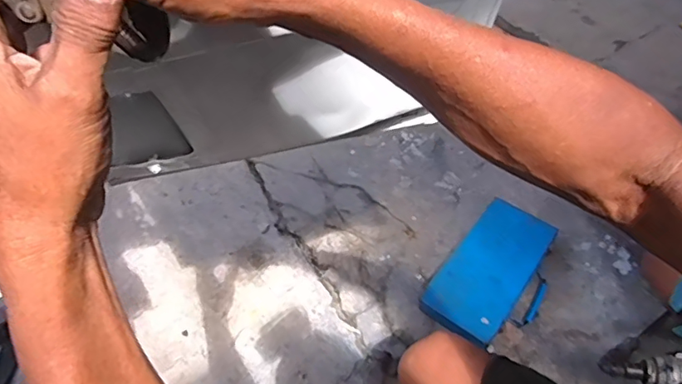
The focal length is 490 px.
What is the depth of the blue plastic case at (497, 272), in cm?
99.0
